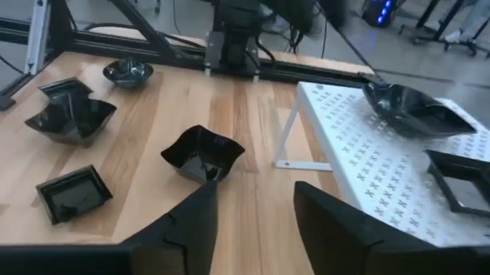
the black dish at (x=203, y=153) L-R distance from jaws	Left 0.051 meters
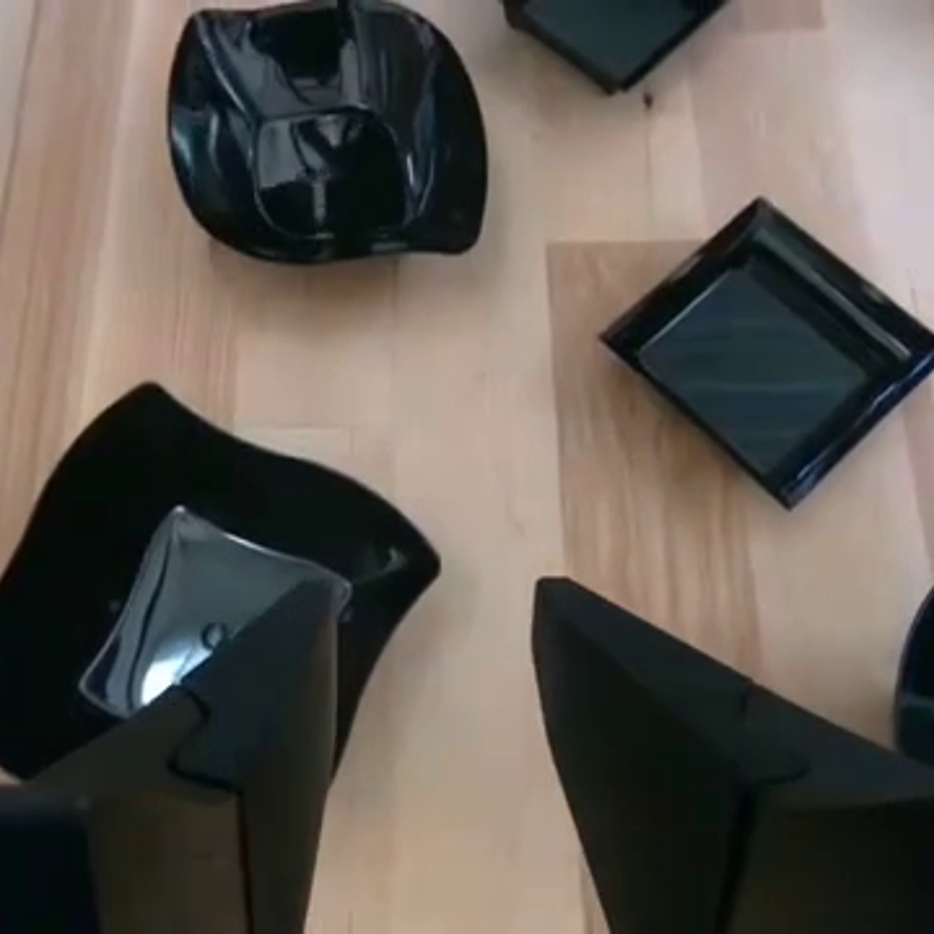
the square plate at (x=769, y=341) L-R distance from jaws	Right 0.095 meters
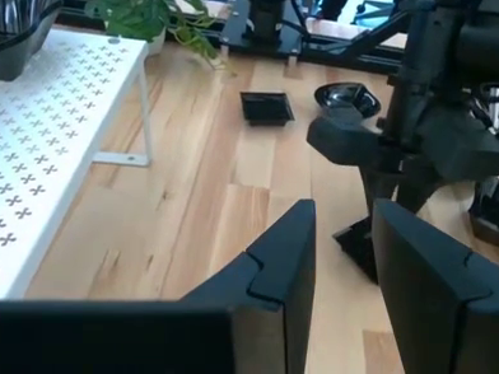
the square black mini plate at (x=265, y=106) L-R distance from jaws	Left 0.069 meters
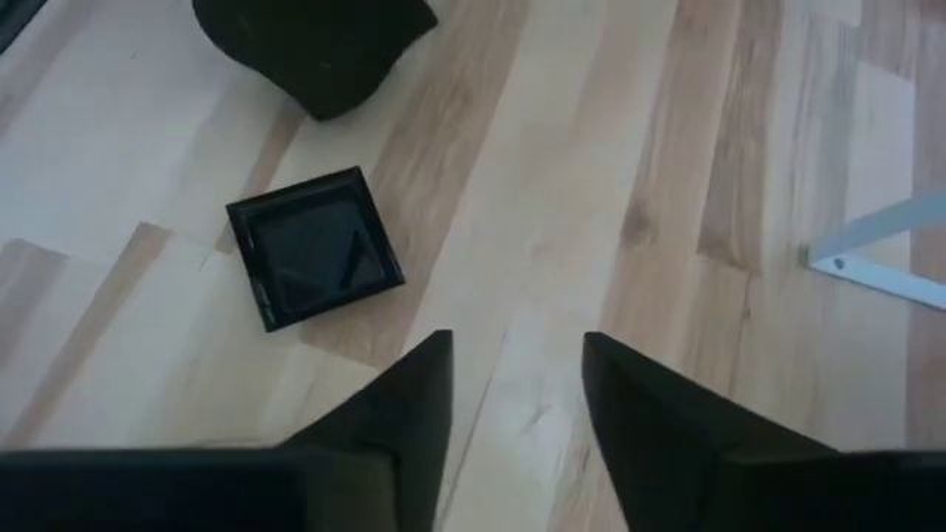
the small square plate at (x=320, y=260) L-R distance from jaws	Left 0.082 meters
